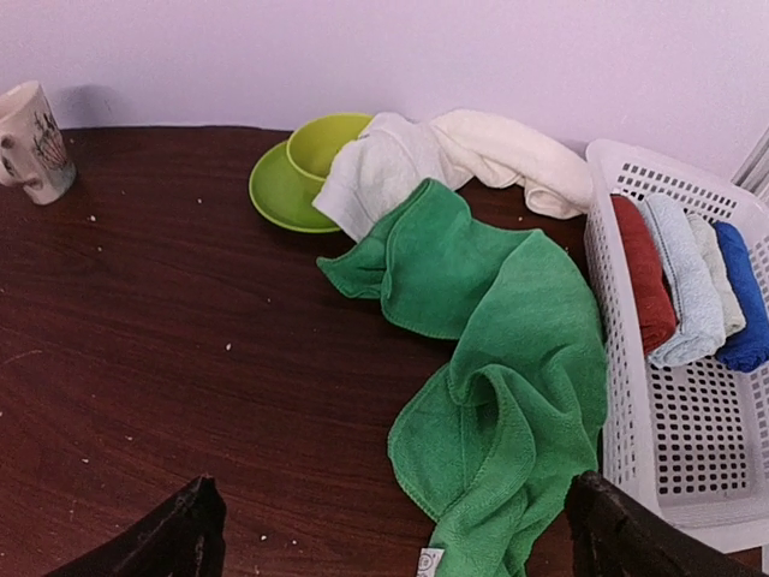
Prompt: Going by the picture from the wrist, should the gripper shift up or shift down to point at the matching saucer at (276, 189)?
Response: Up

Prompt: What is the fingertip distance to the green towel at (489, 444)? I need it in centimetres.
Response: 19.0 cm

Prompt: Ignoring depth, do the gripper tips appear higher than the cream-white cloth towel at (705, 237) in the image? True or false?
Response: False

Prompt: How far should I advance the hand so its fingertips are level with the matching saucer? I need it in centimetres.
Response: 33.9 cm

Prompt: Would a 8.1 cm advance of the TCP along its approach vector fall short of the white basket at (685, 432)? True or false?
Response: True

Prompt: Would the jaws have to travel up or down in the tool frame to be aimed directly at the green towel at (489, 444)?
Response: Down

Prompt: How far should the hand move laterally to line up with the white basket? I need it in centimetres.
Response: 26.1 cm to the right

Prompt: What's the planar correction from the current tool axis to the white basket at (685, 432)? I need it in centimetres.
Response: 26.1 cm to the right / 14.5 cm down

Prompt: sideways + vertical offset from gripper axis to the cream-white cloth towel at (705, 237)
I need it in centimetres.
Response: 31.3 cm to the right / 0.3 cm up

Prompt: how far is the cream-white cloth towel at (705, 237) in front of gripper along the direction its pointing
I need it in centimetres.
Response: 25.2 cm

